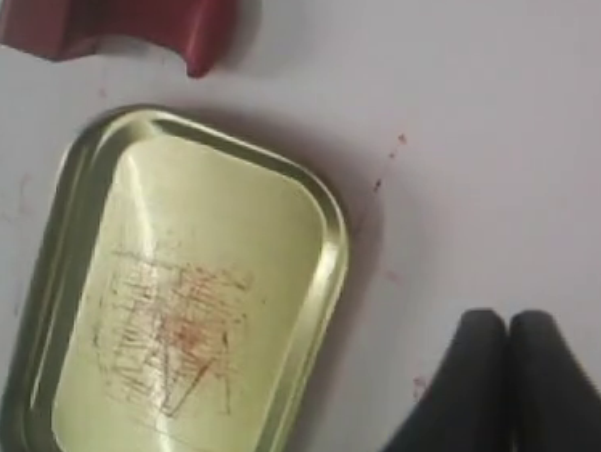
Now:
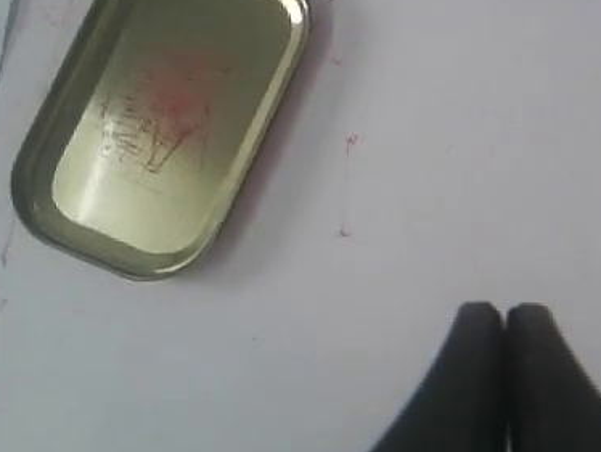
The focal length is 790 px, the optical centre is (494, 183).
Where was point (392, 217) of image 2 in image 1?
out of view
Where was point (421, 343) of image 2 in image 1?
out of view
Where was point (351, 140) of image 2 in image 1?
[419, 384]
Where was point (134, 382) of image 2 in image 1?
out of view
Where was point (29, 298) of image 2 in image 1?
out of view
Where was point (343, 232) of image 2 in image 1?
out of view
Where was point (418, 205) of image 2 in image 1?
out of view
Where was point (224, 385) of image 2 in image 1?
out of view
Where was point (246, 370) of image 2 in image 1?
out of view
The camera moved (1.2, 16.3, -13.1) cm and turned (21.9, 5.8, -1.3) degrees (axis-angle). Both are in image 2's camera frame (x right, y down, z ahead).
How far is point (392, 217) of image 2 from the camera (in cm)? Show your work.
Same point in image 1: out of view, so can't triangulate
Estimated depth: about 32.1 cm
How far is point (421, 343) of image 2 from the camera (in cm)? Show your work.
Same point in image 1: out of view, so can't triangulate
Estimated depth: about 30.9 cm
